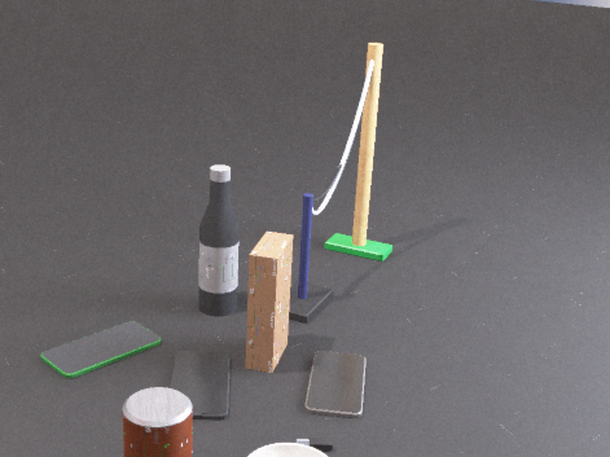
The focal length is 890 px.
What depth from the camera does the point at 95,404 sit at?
3.695 feet

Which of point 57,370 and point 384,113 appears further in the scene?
point 384,113

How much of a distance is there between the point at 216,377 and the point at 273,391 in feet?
0.260

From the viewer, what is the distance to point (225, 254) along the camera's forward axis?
1333 mm

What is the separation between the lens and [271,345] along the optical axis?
1206mm

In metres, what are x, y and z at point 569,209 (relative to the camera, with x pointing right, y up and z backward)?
(0.562, 0.041, -1.914)

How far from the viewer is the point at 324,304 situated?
142.2 centimetres

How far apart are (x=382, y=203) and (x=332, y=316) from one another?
1.771 ft

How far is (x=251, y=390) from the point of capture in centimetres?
118.0

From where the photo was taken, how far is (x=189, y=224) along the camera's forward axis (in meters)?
1.715

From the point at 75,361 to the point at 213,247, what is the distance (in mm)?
264

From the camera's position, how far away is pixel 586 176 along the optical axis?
2.131 meters

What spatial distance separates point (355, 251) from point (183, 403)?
0.718 meters

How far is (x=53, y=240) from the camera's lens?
63.32 inches

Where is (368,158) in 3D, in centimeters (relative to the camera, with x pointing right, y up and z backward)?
(11.1, 12.2, -156.2)
